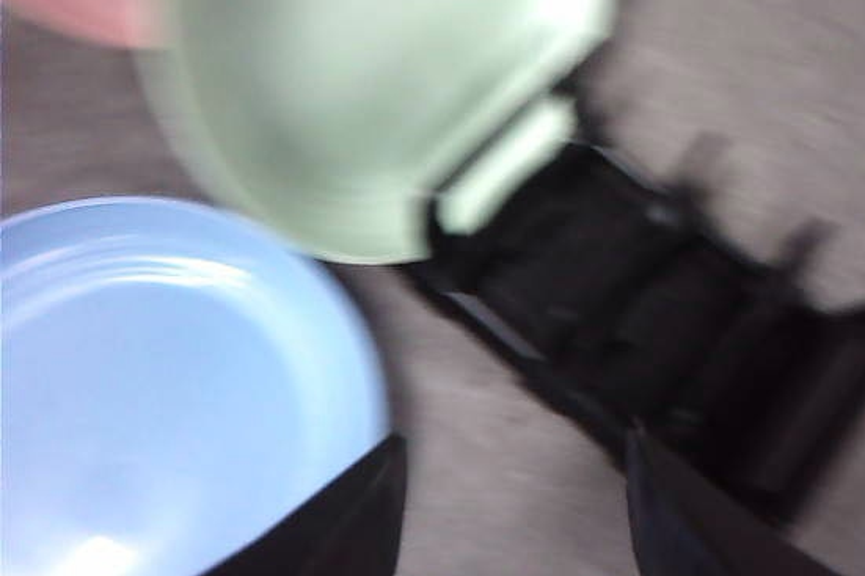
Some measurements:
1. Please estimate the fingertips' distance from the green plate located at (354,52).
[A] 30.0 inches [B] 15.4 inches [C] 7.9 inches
C
